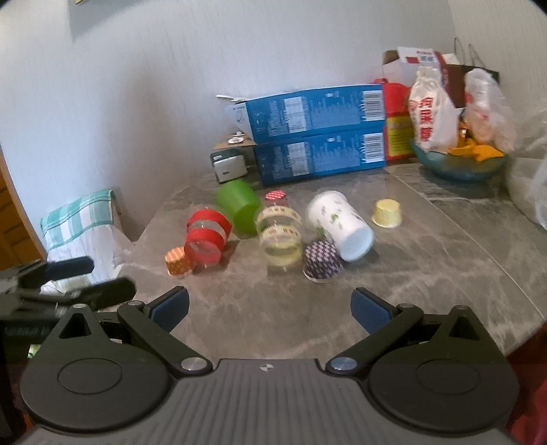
Operator: What's the distance from my viewpoint to pixel (369, 193)? Measure in cm.
Robot: 44.4 cm
Operator: which one is more distant pixel (365, 234) or pixel (282, 365)
Robot: Pixel (365, 234)
Operator: Tell me the distance from the viewpoint to pixel (145, 84). Measure in cm.
Robot: 62.0 cm
Operator: Can you measure pixel (359, 103) to pixel (282, 365)? Measure in cm.
Robot: 54.2 cm
Operator: which of pixel (357, 306) and pixel (359, 103) does the camera see from farther away
Robot: Pixel (359, 103)
Operator: What's the range from the camera to pixel (150, 171)? Measure in cm.
Robot: 76.4 cm
